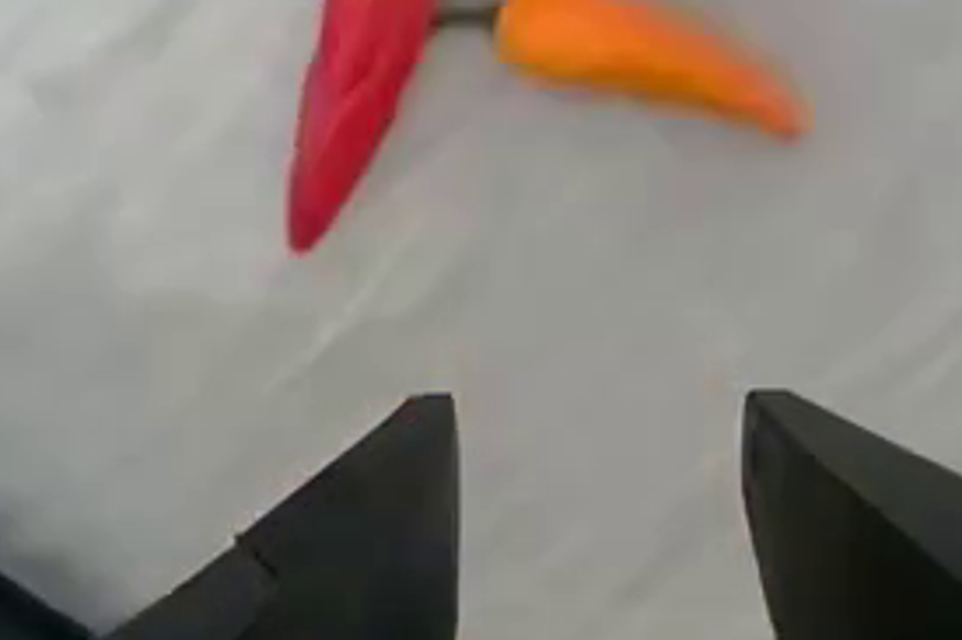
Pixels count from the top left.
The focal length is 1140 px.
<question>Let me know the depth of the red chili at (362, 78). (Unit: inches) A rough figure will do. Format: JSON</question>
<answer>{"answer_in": 7}</answer>
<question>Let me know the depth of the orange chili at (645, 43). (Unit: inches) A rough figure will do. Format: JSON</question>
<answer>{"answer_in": 7}</answer>
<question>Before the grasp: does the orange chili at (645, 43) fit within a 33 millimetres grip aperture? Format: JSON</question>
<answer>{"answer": true}</answer>
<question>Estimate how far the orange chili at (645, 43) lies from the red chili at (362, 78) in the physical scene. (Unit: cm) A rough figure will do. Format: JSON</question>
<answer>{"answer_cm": 4}</answer>
